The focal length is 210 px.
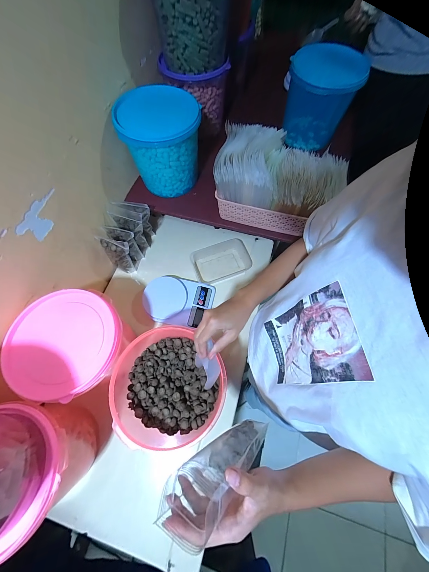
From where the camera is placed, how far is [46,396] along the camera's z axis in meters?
0.370

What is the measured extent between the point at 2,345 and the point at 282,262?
1.812 ft

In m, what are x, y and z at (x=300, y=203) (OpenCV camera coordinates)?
(0.205, -0.198, 0.506)

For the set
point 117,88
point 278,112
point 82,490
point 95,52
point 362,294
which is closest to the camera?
point 362,294

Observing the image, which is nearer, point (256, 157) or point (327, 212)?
point (327, 212)

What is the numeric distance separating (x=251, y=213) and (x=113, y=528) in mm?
771

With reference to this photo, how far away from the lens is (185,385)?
0.450 metres

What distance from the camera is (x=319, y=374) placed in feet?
0.750

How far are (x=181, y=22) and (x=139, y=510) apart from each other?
1.098 m

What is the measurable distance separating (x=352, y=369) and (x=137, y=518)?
56.7cm

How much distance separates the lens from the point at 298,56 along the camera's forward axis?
59.3 cm

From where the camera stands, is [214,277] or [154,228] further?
[154,228]

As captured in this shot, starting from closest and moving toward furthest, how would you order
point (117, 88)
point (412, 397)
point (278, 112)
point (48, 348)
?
point (412, 397)
point (48, 348)
point (117, 88)
point (278, 112)

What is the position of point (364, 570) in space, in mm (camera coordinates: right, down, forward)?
(713, 1349, 1006)

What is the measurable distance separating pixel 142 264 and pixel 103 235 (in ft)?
0.464

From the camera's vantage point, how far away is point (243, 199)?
52.0 centimetres

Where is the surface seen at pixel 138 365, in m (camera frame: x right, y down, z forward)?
(-0.160, 0.167, 0.447)

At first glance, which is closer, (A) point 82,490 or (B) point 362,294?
(B) point 362,294

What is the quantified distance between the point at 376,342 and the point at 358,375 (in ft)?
0.114

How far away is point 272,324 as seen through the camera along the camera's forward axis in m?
0.338

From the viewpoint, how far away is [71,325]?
0.431 m

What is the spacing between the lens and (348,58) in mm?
594

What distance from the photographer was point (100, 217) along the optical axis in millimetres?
569
